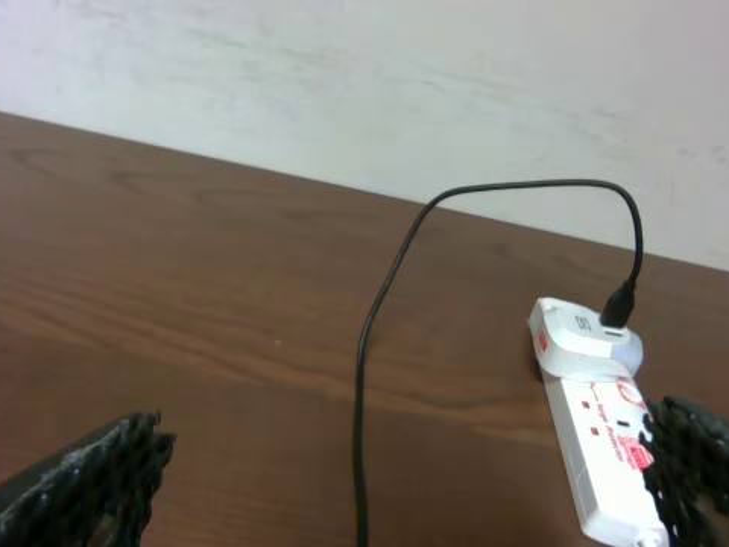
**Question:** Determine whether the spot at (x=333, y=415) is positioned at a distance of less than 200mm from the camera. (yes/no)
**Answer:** No.

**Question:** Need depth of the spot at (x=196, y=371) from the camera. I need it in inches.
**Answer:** 12.9in.

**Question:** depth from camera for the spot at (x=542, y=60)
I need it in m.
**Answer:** 0.516m.

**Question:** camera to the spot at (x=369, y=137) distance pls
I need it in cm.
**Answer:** 58.6cm.

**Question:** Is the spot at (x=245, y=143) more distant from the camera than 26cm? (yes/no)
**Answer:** Yes.

